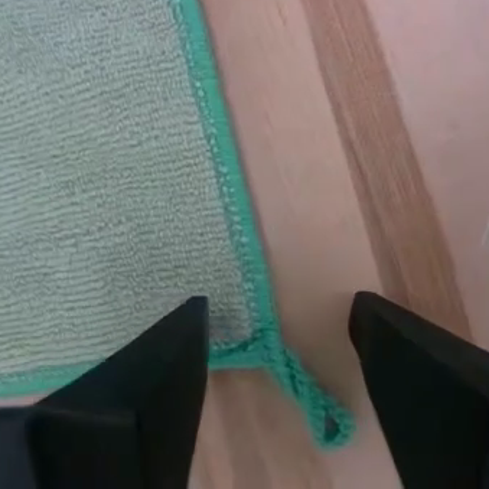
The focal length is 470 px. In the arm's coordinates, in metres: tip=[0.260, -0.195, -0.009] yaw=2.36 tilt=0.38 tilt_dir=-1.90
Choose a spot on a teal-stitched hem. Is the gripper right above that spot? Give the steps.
Teal-stitched hem: at (258, 352)
Spot straight below the gripper: (279, 315)
Gap right in the picture ≈ -0.006 m
Gap up in the picture ≈ -0.008 m
Picture right, in the arm's axes = (cos(yaw), sin(yaw)) = (cos(2.36), sin(2.36)) = (-0.710, 0.704)
Picture up, in the arm's axes = (-sin(yaw), cos(yaw)) = (-0.704, -0.710)
Move = gap right × picture right + gap up × picture up = -0.006 × (-0.710, 0.704) + (-0.008) × (-0.704, -0.710) = (0.010, 0.001) m
New position = tip + move = (0.260, -0.195) + (0.010, 0.001) = (0.270, -0.194) m
Distance to move = √(0.010² + 0.001²) = 0.010 m
Lined up (within 0.02 m)? 0.010 < 0.02, so yes
